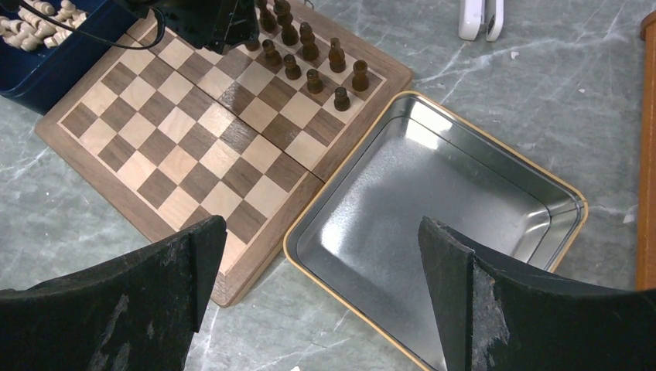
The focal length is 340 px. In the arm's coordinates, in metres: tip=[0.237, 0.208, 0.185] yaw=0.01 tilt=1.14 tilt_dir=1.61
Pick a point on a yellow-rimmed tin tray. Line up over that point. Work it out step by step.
Yellow-rimmed tin tray: at (575, 209)
Spot straight below the gripper: (344, 253)
Offset right in the picture ≈ 0.191 m
Offset up in the picture ≈ 0.030 m
Picture right, in the arm's axes = (cos(yaw), sin(yaw)) = (cos(0.01), sin(0.01)) = (1.000, 0.010)
Picture up, in the arm's axes = (-sin(yaw), cos(yaw)) = (-0.010, 1.000)
Move = offset right × picture right + offset up × picture up = 0.191 × (1.000, 0.010) + 0.030 × (-0.010, 1.000) = (0.191, 0.032) m
Target = tip + move = (0.237, 0.208) + (0.191, 0.032) = (0.428, 0.240) m
Distance to move = √(0.191² + 0.032²) = 0.194 m
Lined up to begin with (within 0.02 m)? 0.194 ≥ 0.02, so no
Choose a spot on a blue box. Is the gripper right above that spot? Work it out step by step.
Blue box: at (47, 77)
Spot straight below the gripper: (344, 253)
Offset right in the picture ≈ -0.298 m
Offset up in the picture ≈ 0.174 m
Picture right, in the arm's axes = (cos(yaw), sin(yaw)) = (cos(0.01), sin(0.01)) = (1.000, 0.010)
Picture up, in the arm's axes = (-sin(yaw), cos(yaw)) = (-0.010, 1.000)
Move = offset right × picture right + offset up × picture up = -0.298 × (1.000, 0.010) + 0.174 × (-0.010, 1.000) = (-0.300, 0.171) m
Target = tip + move = (0.237, 0.208) + (-0.300, 0.171) = (-0.063, 0.379) m
Distance to move = √((-0.300)² + 0.171²) = 0.345 m
Lined up (within 0.02 m)? 0.345 ≥ 0.02, so no
